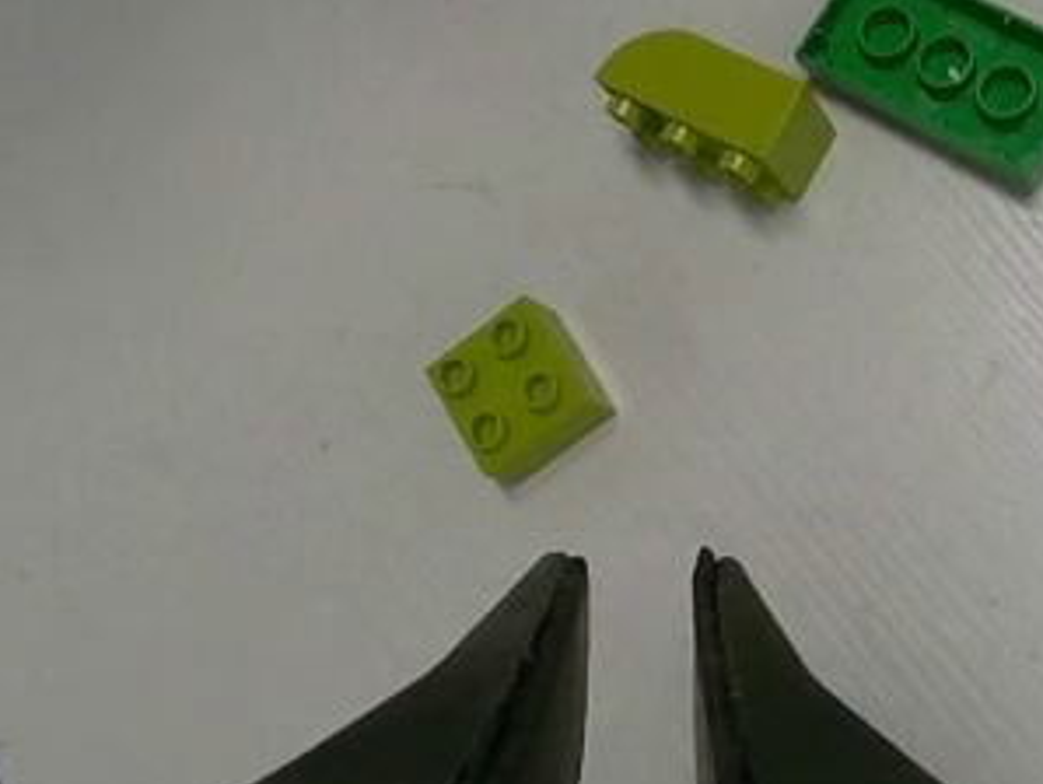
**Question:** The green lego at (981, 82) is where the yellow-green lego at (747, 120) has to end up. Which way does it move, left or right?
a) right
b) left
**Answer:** a

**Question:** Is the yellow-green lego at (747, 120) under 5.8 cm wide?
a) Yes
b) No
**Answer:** a

